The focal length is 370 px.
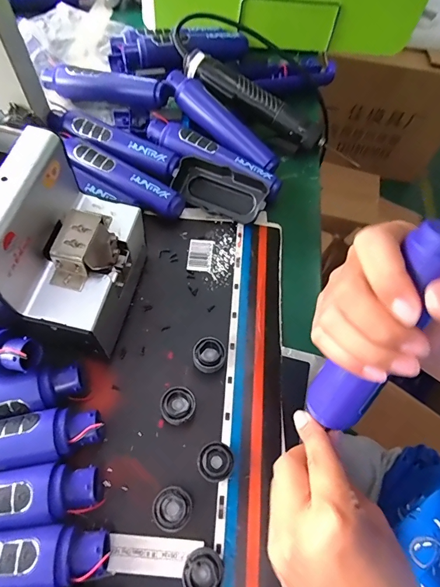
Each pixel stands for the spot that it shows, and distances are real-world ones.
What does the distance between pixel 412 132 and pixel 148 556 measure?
1.425m

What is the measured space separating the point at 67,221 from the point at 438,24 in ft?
4.705

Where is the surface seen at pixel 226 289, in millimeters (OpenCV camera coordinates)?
(7, -4, 387)

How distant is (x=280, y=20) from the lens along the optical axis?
0.549m

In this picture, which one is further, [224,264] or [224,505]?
[224,264]

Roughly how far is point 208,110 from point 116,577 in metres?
0.474

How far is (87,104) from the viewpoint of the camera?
0.497 m

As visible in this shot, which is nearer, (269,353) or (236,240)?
(269,353)

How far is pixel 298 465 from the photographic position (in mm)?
242

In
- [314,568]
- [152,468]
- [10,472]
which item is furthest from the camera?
[152,468]

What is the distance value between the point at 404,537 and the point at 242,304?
10.08 inches

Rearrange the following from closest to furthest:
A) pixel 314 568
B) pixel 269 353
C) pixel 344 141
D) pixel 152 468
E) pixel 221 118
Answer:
pixel 314 568, pixel 152 468, pixel 269 353, pixel 221 118, pixel 344 141

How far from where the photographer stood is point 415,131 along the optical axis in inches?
49.40

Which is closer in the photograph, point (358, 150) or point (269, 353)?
point (269, 353)

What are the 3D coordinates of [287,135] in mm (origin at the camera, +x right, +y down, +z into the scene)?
(88, -206, 480)

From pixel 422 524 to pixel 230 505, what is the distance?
0.173m

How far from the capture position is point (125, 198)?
399 mm

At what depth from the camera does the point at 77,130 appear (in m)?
0.439

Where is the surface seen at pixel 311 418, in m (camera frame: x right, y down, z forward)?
(0.067, 0.091, 0.270)

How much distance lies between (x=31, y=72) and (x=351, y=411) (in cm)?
47.4

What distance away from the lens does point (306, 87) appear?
525mm

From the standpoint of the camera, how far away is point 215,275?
39.4 cm

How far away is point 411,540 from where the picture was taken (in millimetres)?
326
